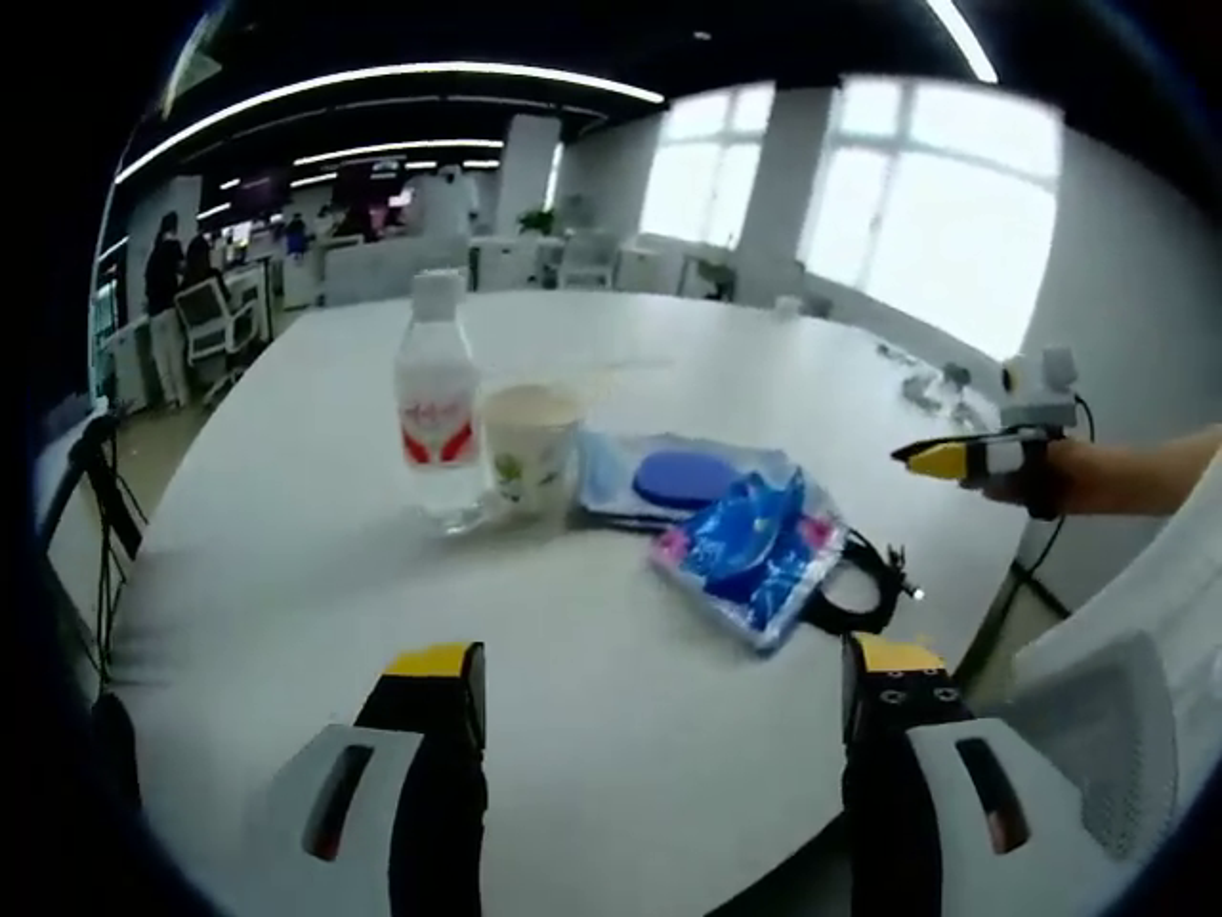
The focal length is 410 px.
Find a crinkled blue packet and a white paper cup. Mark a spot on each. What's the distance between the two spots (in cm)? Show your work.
Crinkled blue packet: at (753, 554), depth: about 26.1 cm
White paper cup: at (516, 434), depth: about 25.3 cm
Difference across the image: about 17.5 cm
Depth difference = 26.1 - 25.3 = 0.8 cm
Total distance = sqrt(difference across the image^2 + depth difference^2) = sqrt(17.5^2 + 0.8^2) = 17.5 cm
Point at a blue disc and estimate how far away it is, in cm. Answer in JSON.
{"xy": [673, 478], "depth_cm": 35.2}
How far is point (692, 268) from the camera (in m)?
3.043
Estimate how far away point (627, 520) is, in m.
0.307
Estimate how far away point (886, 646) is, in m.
0.090
